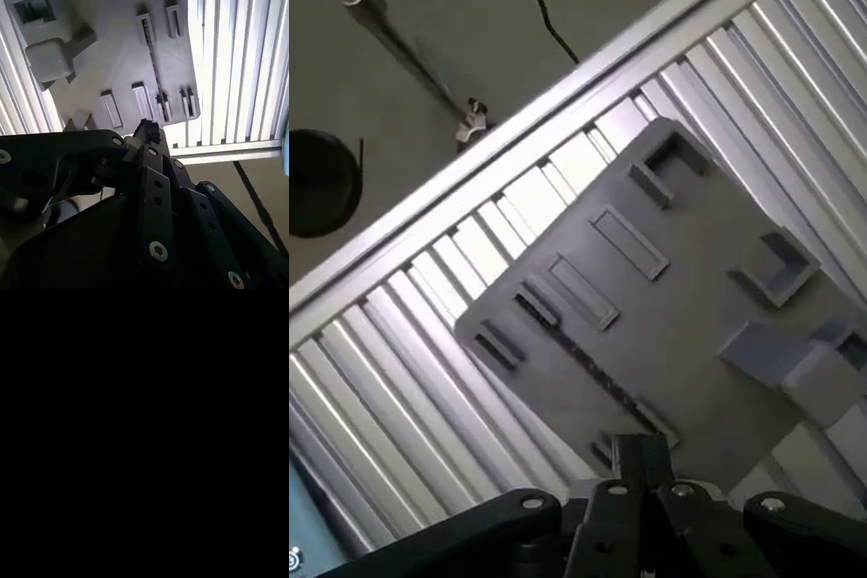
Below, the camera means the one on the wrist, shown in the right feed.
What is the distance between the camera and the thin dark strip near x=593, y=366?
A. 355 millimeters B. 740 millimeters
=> A
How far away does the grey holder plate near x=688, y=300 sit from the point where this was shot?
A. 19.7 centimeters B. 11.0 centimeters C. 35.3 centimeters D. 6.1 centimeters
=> C
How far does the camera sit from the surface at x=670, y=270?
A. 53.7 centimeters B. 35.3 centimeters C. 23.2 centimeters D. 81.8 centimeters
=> B
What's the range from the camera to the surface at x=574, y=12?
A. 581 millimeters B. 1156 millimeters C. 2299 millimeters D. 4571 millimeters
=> B
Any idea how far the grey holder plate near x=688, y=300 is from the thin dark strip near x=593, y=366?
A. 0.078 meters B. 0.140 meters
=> A
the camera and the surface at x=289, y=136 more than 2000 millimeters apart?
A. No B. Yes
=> A
